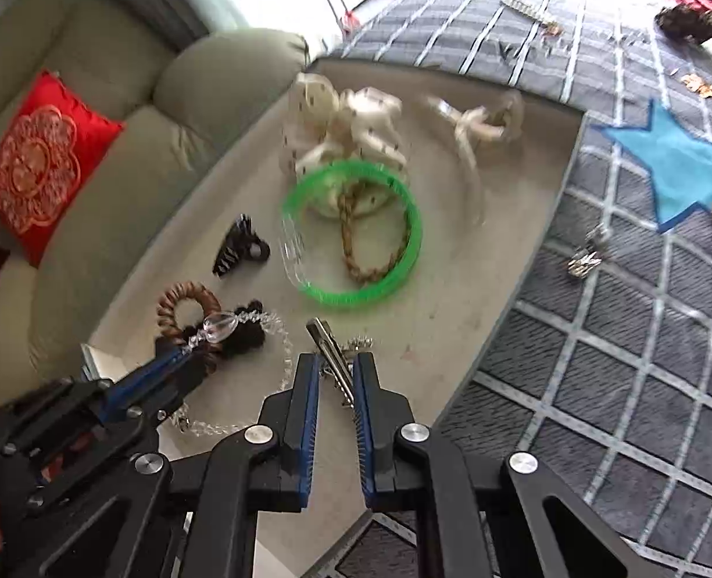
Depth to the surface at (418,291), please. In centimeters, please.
17.6 centimeters

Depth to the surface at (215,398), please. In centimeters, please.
18.6 centimeters

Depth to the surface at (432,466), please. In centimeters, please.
7.0 centimeters

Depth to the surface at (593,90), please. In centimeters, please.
19.6 centimeters

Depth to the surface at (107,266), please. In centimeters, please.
48.2 centimeters

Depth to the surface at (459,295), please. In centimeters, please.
16.9 centimeters

